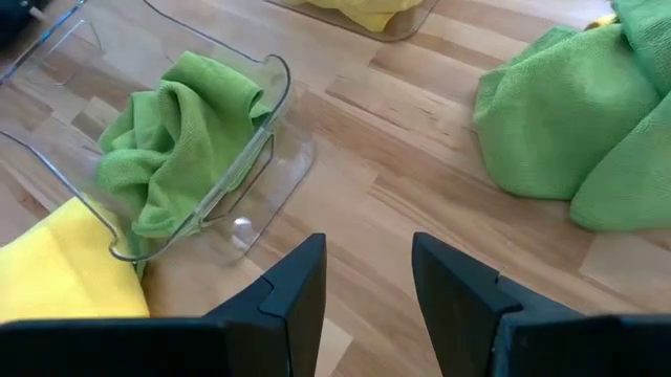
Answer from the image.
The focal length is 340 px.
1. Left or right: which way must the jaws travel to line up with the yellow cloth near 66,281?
Left
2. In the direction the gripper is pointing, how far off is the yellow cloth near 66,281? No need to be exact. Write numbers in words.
One hundred thirty-seven millimetres
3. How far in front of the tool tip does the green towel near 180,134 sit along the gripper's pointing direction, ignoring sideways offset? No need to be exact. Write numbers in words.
One hundred eighty-two millimetres
